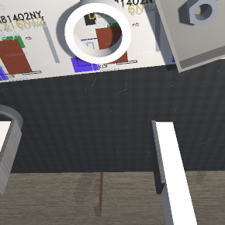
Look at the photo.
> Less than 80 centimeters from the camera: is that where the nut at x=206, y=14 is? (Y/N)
Y
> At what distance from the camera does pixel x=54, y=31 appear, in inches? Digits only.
15.6
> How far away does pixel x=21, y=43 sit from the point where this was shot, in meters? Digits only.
0.412
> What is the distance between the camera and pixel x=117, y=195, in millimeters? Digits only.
2688
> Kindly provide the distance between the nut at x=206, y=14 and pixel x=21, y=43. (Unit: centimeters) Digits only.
30.1
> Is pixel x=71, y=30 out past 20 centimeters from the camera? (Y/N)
Y
